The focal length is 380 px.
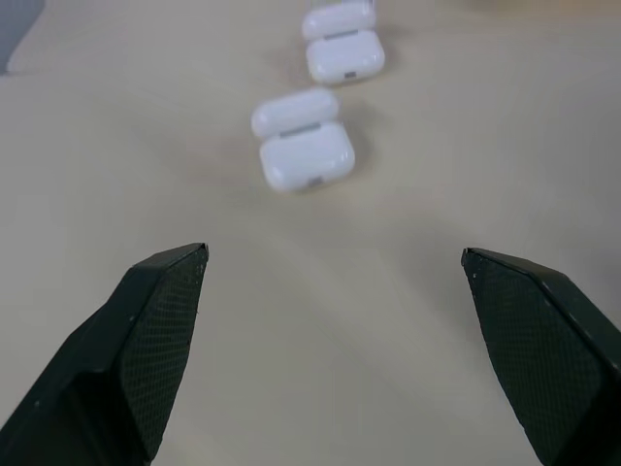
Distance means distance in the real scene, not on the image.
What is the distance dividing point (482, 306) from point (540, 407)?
27 mm

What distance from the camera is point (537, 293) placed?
2.74 inches

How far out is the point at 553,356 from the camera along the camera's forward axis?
0.214 feet

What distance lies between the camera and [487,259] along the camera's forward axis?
90 millimetres

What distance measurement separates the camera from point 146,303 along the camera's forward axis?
0.213 ft

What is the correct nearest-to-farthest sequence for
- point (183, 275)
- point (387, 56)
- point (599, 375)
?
point (599, 375) < point (183, 275) < point (387, 56)

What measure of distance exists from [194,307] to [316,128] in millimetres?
147

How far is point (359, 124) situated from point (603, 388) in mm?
203

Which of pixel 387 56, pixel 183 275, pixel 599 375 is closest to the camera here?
pixel 599 375

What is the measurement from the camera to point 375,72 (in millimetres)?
248

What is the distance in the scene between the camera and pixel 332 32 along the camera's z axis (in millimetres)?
246

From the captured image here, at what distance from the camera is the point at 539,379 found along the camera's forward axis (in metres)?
0.069

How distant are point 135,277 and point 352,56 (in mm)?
217

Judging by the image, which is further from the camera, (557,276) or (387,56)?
(387,56)

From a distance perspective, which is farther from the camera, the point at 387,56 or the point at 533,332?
the point at 387,56

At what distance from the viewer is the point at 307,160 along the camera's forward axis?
0.673ft

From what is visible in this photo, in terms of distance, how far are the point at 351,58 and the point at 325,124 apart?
0.061 metres

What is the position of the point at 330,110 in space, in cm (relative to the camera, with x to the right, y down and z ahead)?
(1.3, -7.1, 21.7)

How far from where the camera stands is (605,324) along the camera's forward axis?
0.204ft

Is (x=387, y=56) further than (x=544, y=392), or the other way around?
(x=387, y=56)

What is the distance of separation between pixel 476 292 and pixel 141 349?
3.02 inches

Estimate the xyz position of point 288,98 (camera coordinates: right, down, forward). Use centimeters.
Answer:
(-1.1, -7.8, 21.9)

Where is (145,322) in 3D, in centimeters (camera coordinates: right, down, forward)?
(-2.7, 1.5, 6.4)
